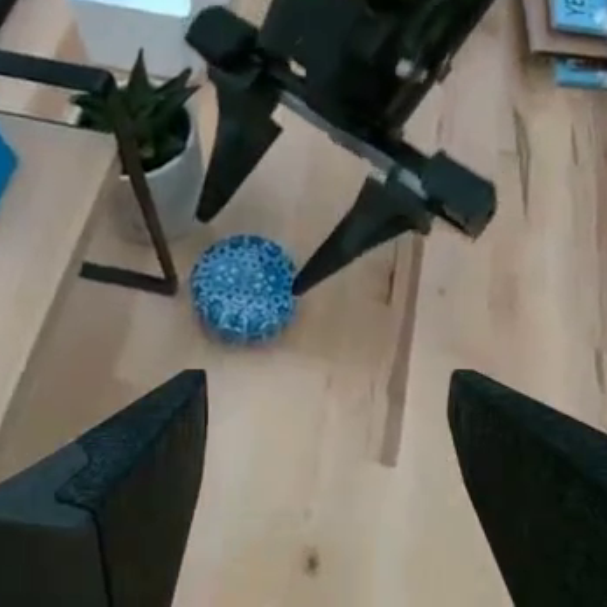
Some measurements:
Question: Which would be closer to the fingertips, the white pot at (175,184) or the bowl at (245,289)?
Answer: The bowl.

